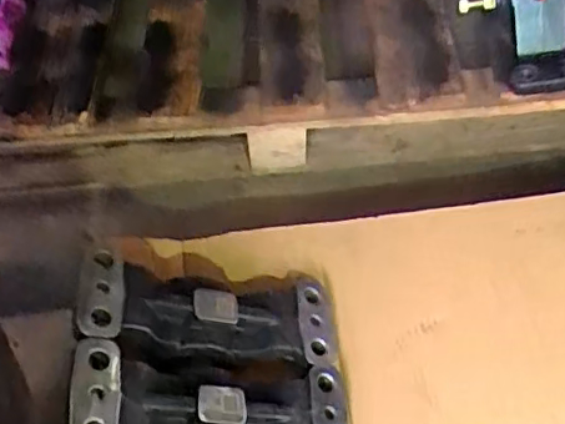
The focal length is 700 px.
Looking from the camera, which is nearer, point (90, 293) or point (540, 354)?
point (90, 293)

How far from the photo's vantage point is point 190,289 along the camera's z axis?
0.587 meters

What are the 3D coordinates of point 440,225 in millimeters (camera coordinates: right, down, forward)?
(155, 13, 692)

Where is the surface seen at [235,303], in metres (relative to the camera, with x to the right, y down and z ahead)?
(-0.041, 0.079, 0.599)

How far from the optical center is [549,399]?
1.970 ft

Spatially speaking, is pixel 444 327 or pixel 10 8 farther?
pixel 10 8

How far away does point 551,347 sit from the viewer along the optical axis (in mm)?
623

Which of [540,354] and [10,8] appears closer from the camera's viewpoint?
[540,354]

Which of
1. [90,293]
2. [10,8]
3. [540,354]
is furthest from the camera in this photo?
[10,8]

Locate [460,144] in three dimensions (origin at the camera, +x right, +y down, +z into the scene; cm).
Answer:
(22.9, -8.7, 91.0)

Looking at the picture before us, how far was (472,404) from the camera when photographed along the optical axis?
24.06 inches

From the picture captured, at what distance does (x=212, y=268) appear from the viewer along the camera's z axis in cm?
71.0

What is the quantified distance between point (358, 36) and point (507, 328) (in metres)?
0.724

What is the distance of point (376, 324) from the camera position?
666 mm

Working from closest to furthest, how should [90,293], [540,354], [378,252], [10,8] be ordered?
[90,293], [540,354], [378,252], [10,8]

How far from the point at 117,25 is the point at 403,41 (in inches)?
17.36

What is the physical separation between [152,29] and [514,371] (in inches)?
27.11

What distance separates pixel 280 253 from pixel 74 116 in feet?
1.163

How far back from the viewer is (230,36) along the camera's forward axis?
1.287 metres

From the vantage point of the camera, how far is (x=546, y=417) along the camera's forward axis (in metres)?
0.593

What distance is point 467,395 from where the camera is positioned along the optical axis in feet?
2.021

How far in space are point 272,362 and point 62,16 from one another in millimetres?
652

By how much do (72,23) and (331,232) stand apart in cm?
56.9
